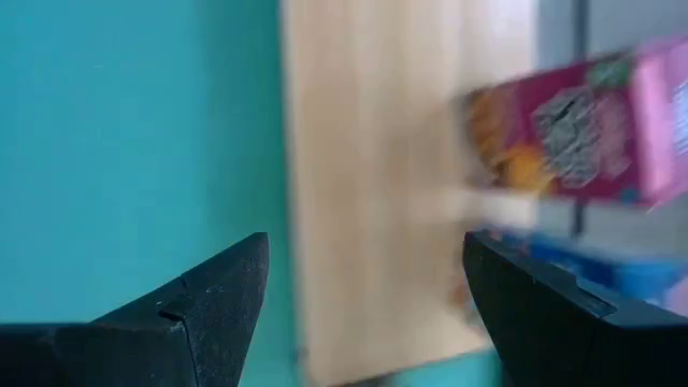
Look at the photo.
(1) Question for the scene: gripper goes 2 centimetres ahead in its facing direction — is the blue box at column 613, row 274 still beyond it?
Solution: yep
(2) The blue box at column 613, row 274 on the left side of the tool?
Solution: nope
